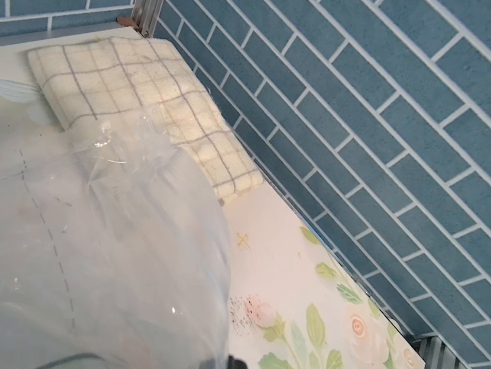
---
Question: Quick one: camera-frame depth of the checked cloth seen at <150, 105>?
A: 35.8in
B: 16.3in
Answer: B

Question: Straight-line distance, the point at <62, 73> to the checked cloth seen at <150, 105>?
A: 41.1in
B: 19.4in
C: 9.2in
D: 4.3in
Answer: D

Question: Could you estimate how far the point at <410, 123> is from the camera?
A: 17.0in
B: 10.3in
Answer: A

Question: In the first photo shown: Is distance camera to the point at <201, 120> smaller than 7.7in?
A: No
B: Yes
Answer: A

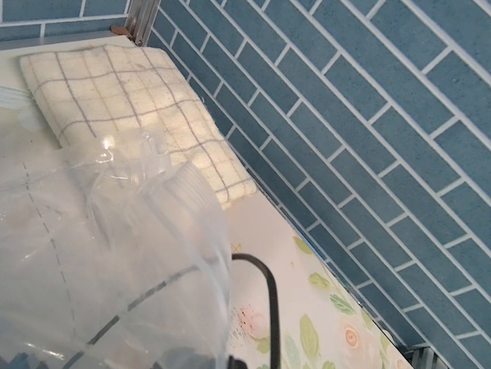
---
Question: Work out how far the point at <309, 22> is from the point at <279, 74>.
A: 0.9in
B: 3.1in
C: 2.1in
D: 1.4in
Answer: B

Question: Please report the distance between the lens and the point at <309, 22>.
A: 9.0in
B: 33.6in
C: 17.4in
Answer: C

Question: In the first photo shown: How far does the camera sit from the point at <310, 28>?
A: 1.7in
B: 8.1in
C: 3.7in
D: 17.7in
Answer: D

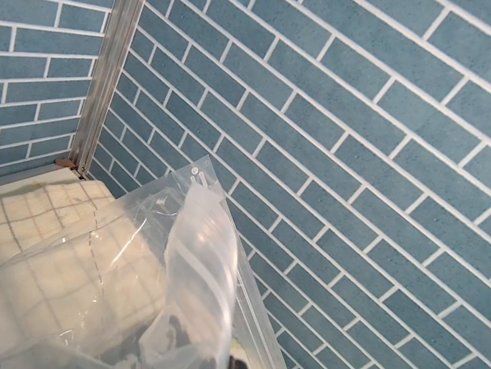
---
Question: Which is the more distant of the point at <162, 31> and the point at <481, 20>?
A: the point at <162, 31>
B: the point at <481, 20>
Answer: A

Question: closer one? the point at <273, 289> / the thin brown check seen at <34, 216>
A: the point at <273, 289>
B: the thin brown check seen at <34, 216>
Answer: B

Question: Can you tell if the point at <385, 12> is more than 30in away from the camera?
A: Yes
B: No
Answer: B

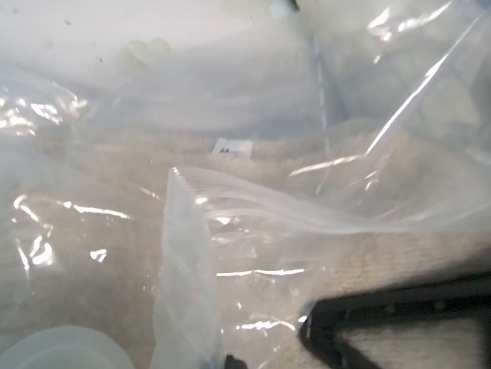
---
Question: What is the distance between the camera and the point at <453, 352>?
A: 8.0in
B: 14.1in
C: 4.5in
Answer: C

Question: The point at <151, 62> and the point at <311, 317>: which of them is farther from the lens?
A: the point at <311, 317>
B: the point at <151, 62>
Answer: B

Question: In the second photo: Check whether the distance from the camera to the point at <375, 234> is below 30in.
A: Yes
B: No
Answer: A

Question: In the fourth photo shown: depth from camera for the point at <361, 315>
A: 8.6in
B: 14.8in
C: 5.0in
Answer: C

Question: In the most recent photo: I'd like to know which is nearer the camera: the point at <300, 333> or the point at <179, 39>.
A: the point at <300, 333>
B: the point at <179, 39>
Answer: A

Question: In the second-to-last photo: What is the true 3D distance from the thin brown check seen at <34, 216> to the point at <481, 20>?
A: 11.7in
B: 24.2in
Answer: B

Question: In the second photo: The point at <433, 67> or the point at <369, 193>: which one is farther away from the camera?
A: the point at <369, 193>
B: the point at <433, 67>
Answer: A

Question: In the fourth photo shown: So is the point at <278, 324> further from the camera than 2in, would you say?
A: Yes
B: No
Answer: A

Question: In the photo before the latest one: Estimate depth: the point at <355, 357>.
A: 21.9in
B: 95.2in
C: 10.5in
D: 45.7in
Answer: A

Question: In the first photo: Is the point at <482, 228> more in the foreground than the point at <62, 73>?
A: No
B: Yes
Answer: A

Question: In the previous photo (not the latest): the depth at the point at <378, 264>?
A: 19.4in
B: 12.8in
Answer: A

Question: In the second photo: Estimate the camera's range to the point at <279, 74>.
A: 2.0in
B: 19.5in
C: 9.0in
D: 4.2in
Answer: B

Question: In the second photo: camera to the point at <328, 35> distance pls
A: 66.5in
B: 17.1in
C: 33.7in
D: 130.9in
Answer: B

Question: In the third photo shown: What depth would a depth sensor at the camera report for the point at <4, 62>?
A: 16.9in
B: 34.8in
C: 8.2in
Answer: A

